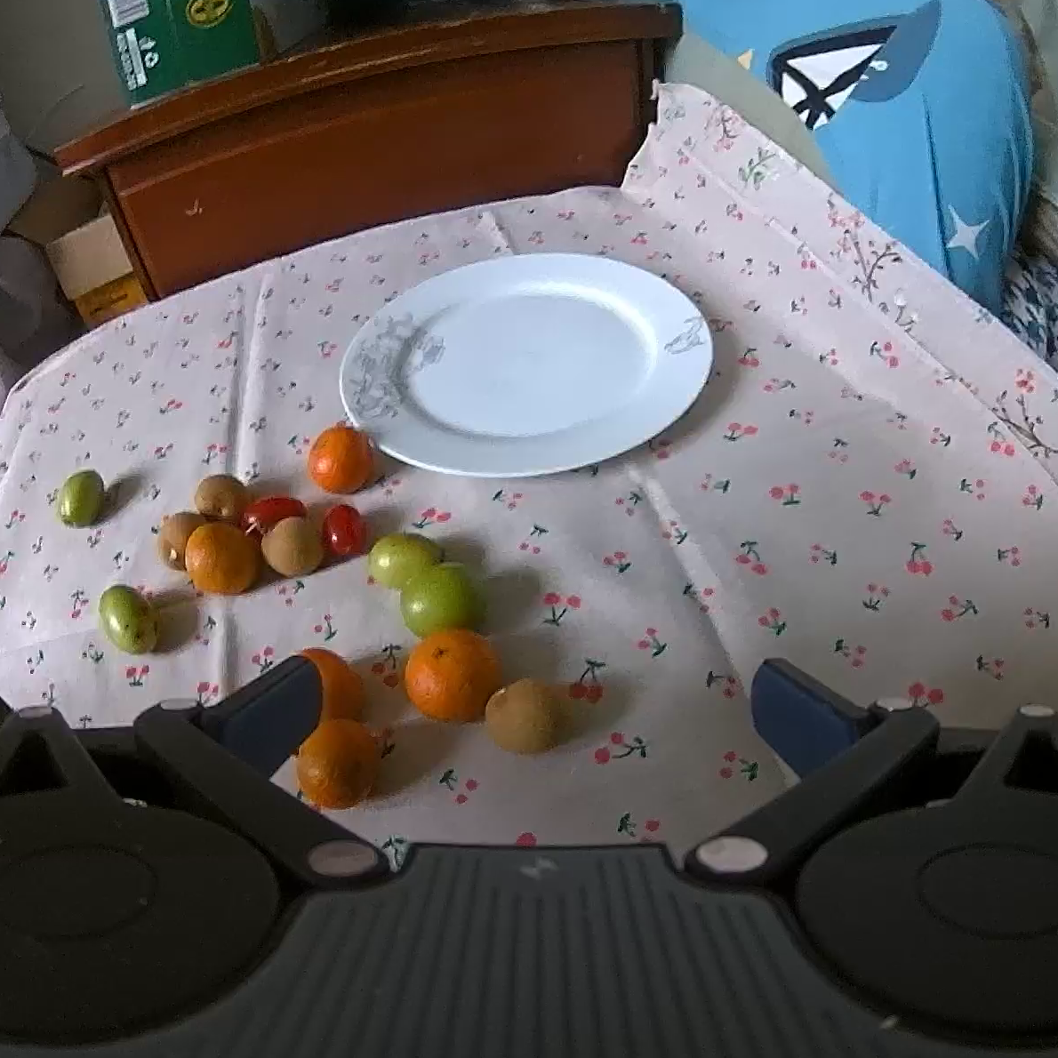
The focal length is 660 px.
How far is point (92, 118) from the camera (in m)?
0.630
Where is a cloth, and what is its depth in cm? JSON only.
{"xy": [883, 498], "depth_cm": 27.4}
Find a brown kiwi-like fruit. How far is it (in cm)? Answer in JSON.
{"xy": [177, 525], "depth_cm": 27.7}
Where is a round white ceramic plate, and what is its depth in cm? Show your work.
Position in the image: (517, 365)
Endpoints: (343, 400), (707, 330)
Size in the image = √((707 - 343)² + (400 - 330)²) = 371 px
Real size ≈ 20.0 cm
Distance from the camera = focal length × real size / size in the image = 660 × 20.0 / 371 = 35.6 cm
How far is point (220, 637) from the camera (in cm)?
26.1
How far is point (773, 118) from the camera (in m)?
0.332
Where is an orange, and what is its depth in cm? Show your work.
Position in the image: (453, 670)
Endpoints: (404, 675), (501, 675)
Size in the image = 501 - 404 = 97 px
Real size ≈ 3.3 cm
Distance from the camera = focal length × real size / size in the image = 660 × 3.3 / 97 = 22.5 cm
